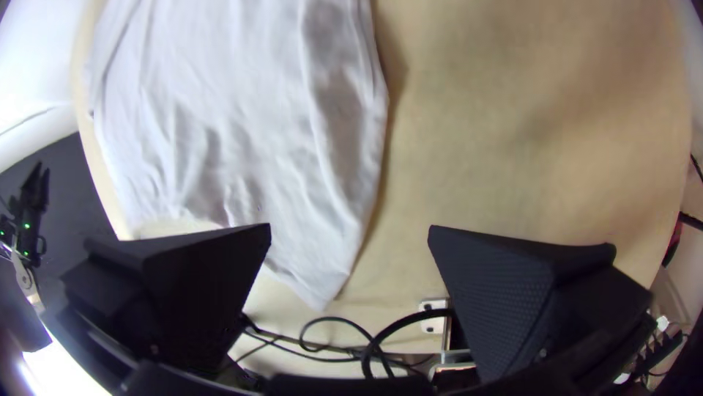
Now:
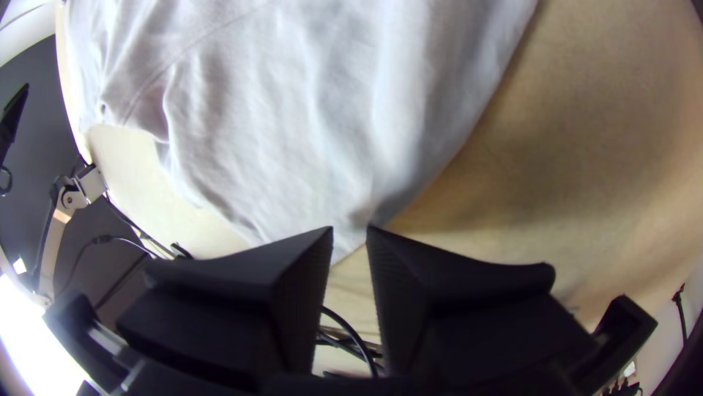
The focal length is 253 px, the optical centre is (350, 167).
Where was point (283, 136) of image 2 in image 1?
[297, 215]
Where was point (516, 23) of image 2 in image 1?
[382, 136]
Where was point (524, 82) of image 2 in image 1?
[396, 162]
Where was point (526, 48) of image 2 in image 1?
[391, 146]
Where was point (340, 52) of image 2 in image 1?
[311, 172]
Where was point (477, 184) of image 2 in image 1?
[396, 218]
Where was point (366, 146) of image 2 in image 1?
[336, 212]
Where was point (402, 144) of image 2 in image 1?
[351, 208]
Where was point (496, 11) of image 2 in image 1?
[371, 134]
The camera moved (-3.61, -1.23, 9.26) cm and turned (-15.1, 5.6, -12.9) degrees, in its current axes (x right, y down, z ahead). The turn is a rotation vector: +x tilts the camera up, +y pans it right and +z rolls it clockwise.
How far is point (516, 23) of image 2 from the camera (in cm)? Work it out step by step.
Match in image 1: (382, 136)
Lens distortion: too large to triangulate
Depth by eye ≈ 5.3 cm
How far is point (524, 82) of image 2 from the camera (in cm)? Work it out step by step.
Match in image 1: (396, 162)
Lens distortion: too large to triangulate
Depth by eye ≈ 6.2 cm
